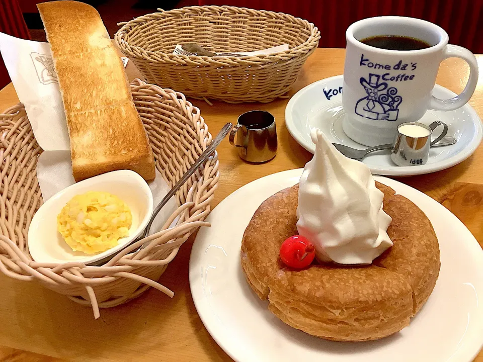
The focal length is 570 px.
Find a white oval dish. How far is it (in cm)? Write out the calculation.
Location: (52, 208)
Opposite edges: (28, 247), (148, 186)
Span in pixels = √((148 − 28)² + (247 − 186)²) = 135 px
True span ≈ 9.4 cm
Depth = focal length × true span / span in pixels = 570 × 9.4 / 135 = 39.7 cm
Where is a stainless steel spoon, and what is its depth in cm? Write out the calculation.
Location: (176, 188)
Opposite edges: (99, 265), (232, 123)
Span in pixels = √((232 − 99)² + (265 − 123)²) = 195 px
True span ≈ 13.3 cm
Depth = focal length × true span / span in pixels = 570 × 13.3 / 195 = 38.9 cm
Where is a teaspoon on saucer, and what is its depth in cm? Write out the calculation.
Location: (389, 146)
Opposite edges: (340, 152), (456, 141)
Span in pixels = √((456 − 340)² + (152 − 141)²) = 117 px
True span ≈ 9.4 cm
Depth = focal length × true span / span in pixels = 570 × 9.4 / 117 = 45.8 cm
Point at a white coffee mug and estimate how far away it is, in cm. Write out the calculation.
Location: (395, 78)
Opposite edges: (342, 125), (447, 33)
Span in pixels = √((447 − 342)² + (125 − 33)²) = 140 px
True span ≈ 11.1 cm
Depth = focal length × true span / span in pixels = 570 × 11.1 / 140 = 45.2 cm
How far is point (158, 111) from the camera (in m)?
0.46
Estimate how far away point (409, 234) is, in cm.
35.2
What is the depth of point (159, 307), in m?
0.36
